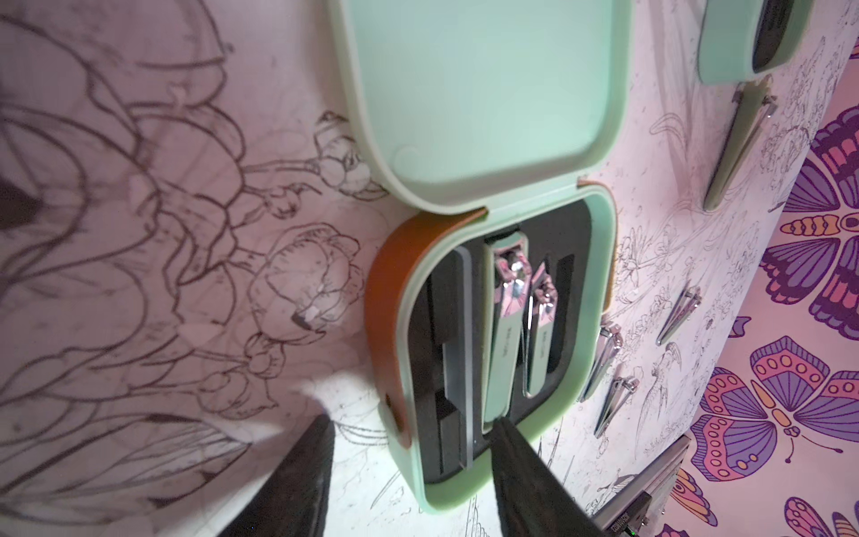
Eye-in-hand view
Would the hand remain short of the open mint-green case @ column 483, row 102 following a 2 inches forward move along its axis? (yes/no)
no

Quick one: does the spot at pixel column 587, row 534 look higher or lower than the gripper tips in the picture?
lower

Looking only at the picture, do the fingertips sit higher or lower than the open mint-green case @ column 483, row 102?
lower

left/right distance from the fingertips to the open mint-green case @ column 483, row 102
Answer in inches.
right by 0.7 inches

